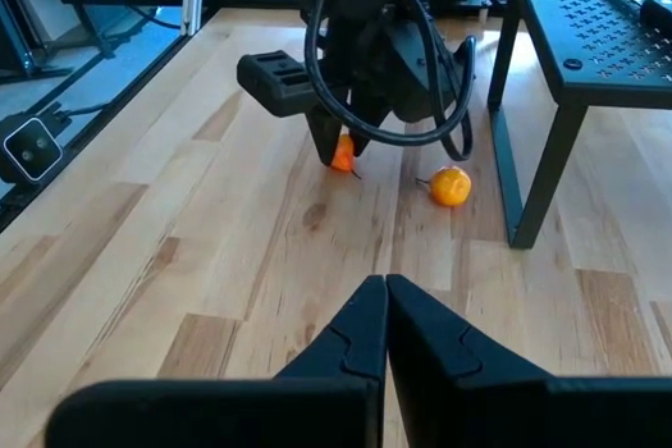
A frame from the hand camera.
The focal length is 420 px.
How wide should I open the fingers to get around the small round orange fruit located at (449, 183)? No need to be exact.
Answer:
3 cm
